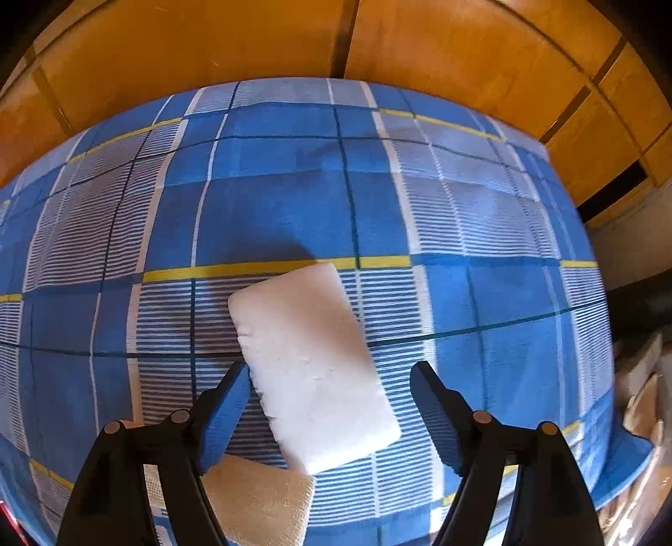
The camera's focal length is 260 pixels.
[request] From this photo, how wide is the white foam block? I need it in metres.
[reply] 0.055 meters
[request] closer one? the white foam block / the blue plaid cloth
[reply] the white foam block
